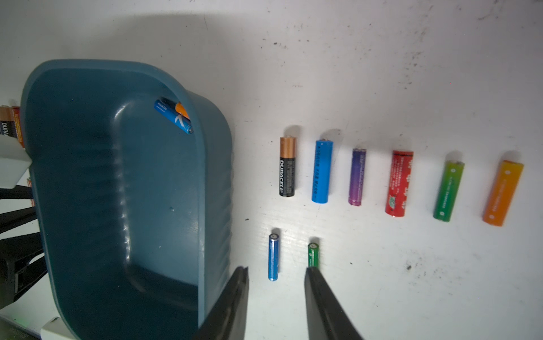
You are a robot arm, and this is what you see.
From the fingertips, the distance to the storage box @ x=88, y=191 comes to 21.6 cm.
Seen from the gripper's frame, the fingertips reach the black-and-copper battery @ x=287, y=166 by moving 1.2 cm to the right, 1.9 cm up and 8.2 cm forward.
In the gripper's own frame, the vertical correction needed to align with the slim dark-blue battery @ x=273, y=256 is 6.4 cm down.
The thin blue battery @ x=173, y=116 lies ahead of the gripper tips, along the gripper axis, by 11.5 cm.
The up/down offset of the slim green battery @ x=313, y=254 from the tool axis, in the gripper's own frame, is 5.4 cm down.
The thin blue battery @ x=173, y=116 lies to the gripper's left.
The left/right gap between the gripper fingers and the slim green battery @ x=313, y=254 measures 3.7 cm to the right.
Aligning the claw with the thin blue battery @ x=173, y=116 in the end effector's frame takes 9.2 cm to the left and 5.0 cm up.
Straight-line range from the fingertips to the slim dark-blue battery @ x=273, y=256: 9.3 cm.
